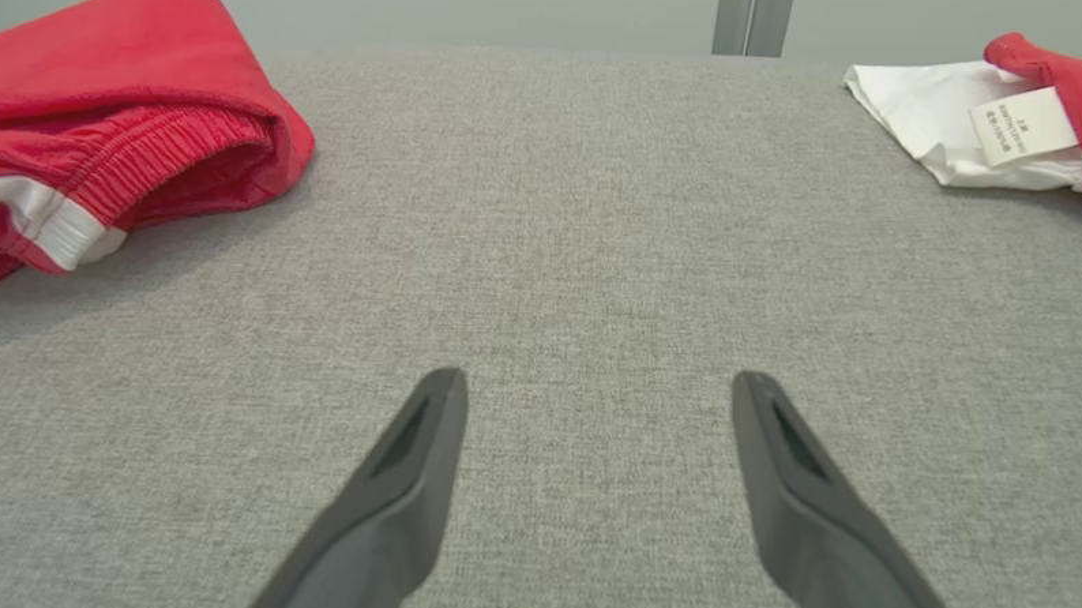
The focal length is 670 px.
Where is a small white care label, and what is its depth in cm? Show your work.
Location: (1018, 123)
Edge pixels: (978, 138), (1066, 114)
Size in pixels = sqrt((1066 - 978)^2 + (138 - 114)^2) = 91 px
Actual size ≈ 3.2 cm
Distance from the camera = focal length * actual size / size in pixels = 670 * 3.2 / 91 = 23.6 cm
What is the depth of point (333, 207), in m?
0.248
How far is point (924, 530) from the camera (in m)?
0.160
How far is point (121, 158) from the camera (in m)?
0.196
